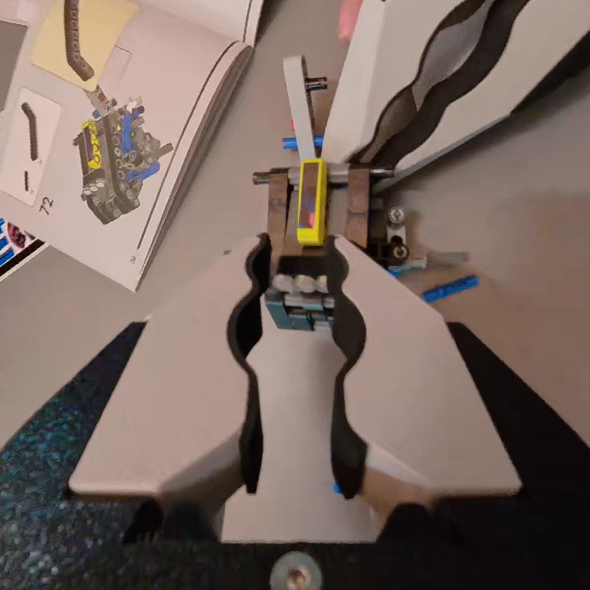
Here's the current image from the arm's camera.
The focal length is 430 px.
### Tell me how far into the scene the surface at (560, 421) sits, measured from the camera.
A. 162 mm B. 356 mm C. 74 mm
C

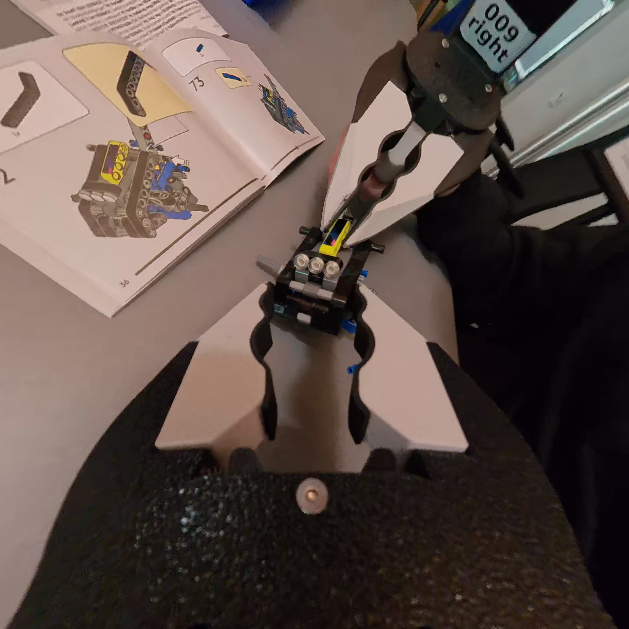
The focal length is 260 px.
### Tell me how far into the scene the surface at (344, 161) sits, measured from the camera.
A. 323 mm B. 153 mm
B

